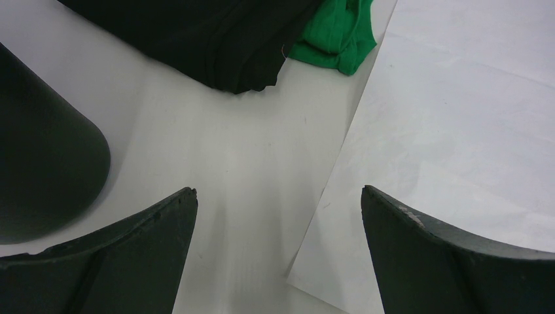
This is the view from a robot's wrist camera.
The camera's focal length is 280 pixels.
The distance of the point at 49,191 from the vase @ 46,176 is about 0.011 meters.
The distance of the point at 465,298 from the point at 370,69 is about 0.232 meters.
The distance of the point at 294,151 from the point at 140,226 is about 0.143 meters.
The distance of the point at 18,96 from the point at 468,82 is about 0.326 meters.
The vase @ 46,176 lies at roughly 0.152 meters from the camera.
